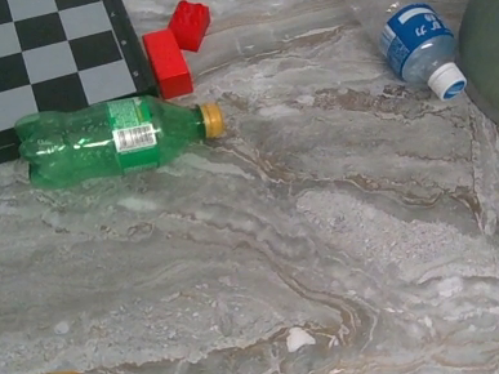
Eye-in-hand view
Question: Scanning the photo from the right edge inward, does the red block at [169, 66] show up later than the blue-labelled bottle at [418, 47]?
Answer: Yes

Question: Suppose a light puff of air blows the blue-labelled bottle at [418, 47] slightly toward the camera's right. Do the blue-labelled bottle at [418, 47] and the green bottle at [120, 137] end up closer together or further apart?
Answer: Further apart

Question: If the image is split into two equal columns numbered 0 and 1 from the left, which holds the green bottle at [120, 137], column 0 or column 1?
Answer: Column 0

